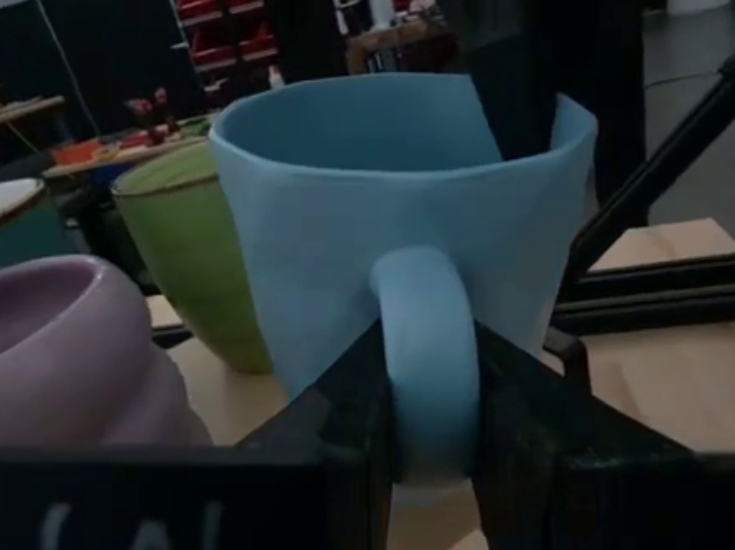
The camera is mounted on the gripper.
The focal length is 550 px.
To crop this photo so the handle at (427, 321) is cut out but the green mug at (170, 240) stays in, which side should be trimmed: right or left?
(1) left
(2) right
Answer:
(2) right
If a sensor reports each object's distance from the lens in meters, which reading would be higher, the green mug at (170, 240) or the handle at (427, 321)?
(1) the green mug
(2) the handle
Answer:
(1) the green mug
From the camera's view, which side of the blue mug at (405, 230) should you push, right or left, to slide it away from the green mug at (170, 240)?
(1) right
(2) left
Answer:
(2) left
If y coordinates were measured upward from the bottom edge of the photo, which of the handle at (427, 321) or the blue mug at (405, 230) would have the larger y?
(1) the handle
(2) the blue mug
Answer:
(2) the blue mug
